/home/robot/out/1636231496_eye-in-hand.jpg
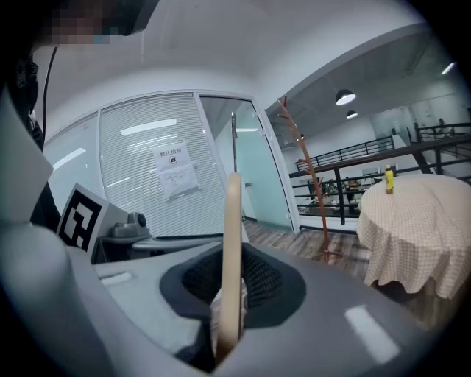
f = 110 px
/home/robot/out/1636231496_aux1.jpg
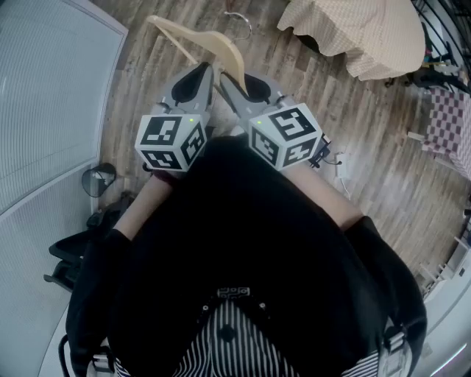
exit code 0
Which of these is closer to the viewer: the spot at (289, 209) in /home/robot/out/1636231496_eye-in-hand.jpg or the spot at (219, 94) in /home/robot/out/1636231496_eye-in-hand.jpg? The spot at (219, 94) in /home/robot/out/1636231496_eye-in-hand.jpg.
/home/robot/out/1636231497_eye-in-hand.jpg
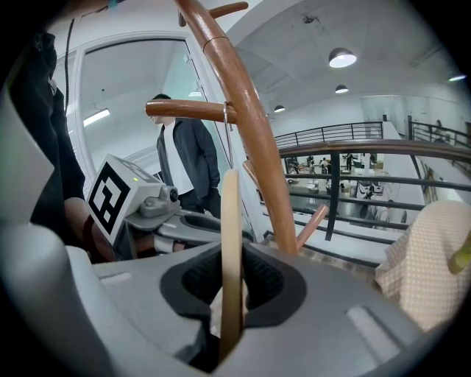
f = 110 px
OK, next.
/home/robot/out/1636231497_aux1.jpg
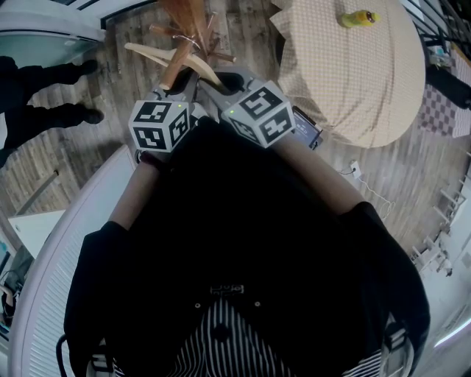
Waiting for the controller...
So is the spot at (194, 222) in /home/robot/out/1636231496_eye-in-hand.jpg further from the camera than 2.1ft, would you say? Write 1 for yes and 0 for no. 1
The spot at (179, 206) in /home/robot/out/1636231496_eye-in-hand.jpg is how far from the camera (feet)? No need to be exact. Roughly 3ft.
